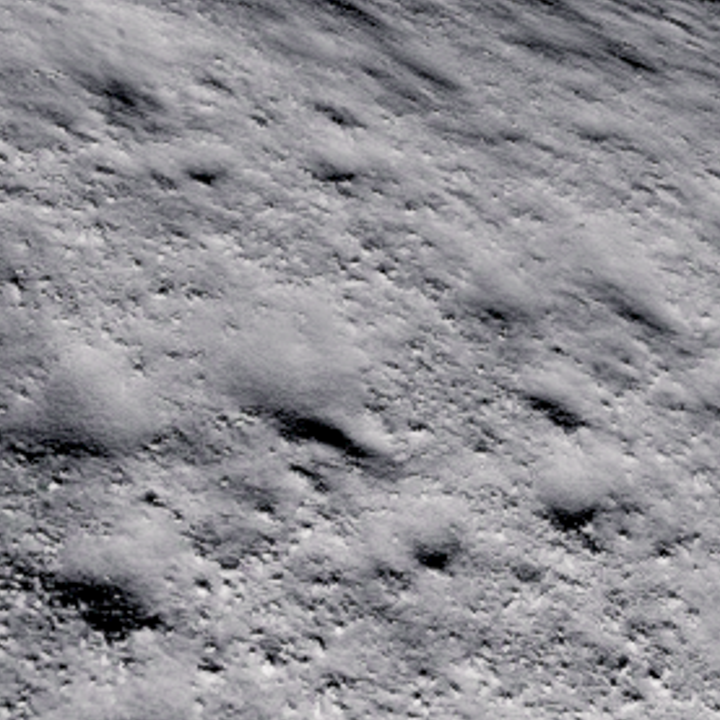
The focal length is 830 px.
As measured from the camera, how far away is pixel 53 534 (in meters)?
5.59

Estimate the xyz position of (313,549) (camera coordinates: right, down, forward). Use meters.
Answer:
(-0.32, 1.33, 6.12)

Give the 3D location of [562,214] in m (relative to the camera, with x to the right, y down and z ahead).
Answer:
(2.38, -1.72, 9.47)

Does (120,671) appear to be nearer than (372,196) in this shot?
Yes

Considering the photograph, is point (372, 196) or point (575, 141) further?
point (575, 141)

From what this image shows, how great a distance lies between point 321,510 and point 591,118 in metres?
7.34

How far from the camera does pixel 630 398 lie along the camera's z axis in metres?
8.05

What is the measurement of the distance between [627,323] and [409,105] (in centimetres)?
369

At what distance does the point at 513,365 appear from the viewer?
7797 millimetres

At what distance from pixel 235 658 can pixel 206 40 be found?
21.9 ft

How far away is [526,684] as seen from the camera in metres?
6.06

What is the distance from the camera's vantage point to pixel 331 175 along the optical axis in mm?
8538

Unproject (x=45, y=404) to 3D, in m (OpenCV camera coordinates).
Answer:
(-2.21, 0.28, 6.09)

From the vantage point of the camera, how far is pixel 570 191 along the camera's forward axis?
32.1 ft

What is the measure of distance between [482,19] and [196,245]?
689 cm

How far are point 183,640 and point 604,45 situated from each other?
36.4 ft

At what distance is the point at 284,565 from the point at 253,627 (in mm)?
479

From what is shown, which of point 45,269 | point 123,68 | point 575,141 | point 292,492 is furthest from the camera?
point 575,141

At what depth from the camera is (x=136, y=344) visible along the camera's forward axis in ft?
21.7

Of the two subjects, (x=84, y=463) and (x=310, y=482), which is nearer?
(x=84, y=463)

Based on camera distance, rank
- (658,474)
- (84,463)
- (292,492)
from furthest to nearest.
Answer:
(658,474) → (292,492) → (84,463)

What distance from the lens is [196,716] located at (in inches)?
208

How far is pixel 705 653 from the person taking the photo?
6696 mm
